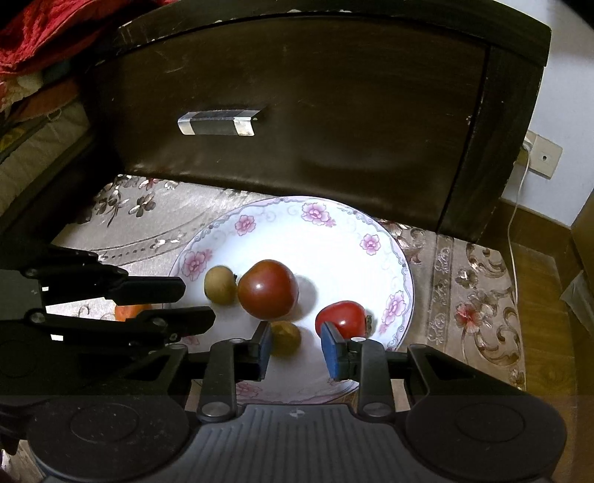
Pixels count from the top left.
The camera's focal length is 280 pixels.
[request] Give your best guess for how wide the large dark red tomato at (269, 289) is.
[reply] Something like 4.0 cm.
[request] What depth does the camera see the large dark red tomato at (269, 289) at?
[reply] Roughly 17.9 cm from the viewpoint.
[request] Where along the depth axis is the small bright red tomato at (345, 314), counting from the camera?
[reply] It's about 16.3 cm away.
